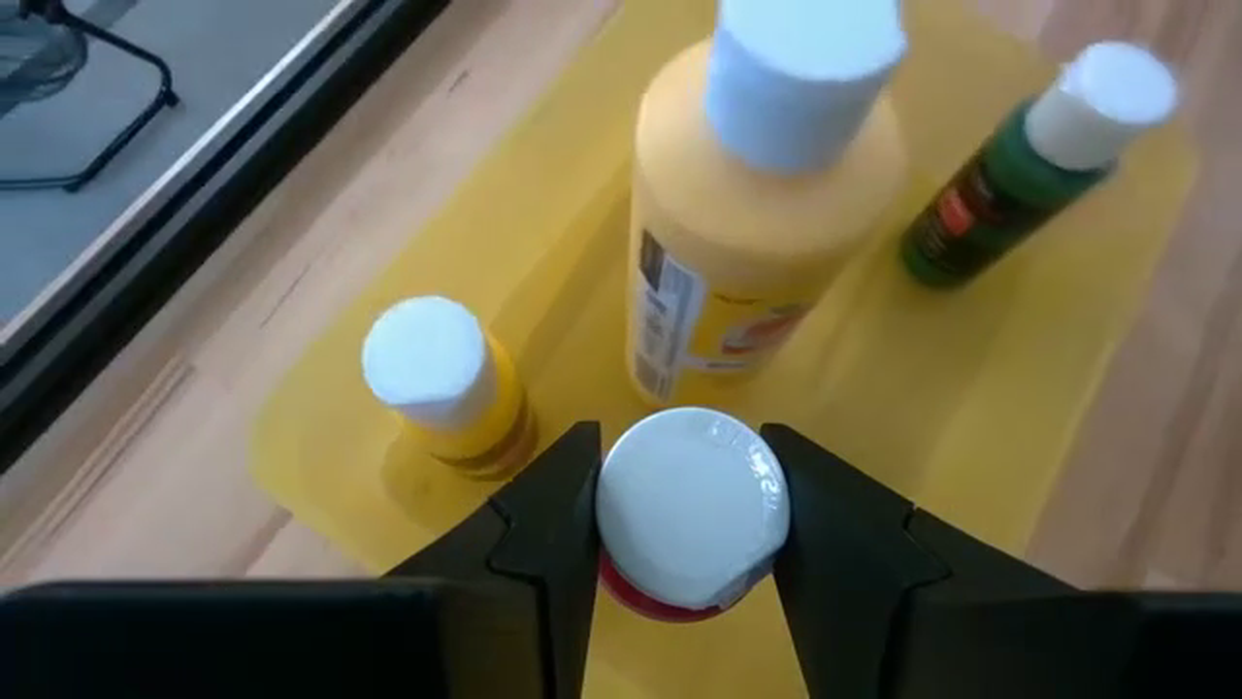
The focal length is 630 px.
Question: If the large yellow bottle at (769, 156) were put where the green bottle at (1045, 158) is and the green bottle at (1045, 158) where the large yellow bottle at (769, 156) is, would the green bottle at (1045, 158) be moving away from the camera?
Answer: no

Question: Would a right-to-left scan of this photo reach the large yellow bottle at (769, 156) before the small yellow bottle at (437, 366)?
Answer: yes

Question: Trimming a strip off just one side edge, which side, right or left, would you crop to cut out the white cap at (1111, 98) but keep the small yellow bottle at (437, 366)?
Answer: right

